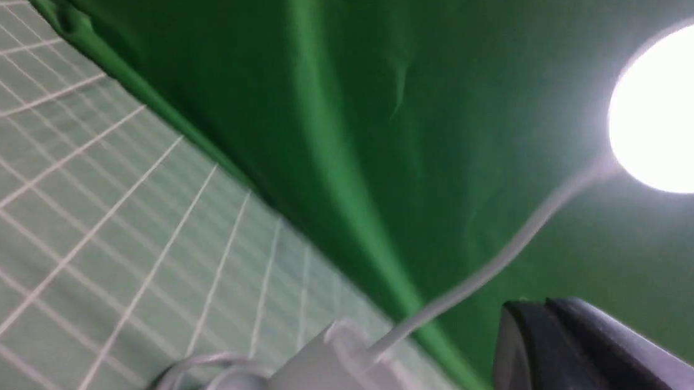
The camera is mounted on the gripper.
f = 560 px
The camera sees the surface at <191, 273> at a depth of 44.3 centimeters.
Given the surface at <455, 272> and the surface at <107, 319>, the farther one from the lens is the surface at <455, 272>.
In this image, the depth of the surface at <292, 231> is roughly 70.3 centimeters.
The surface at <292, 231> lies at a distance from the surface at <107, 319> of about 37.9 centimeters.
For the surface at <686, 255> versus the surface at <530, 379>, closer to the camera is the surface at <530, 379>.
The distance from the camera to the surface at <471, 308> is 73.4 centimeters.
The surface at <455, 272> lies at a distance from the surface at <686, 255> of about 25.0 centimeters.
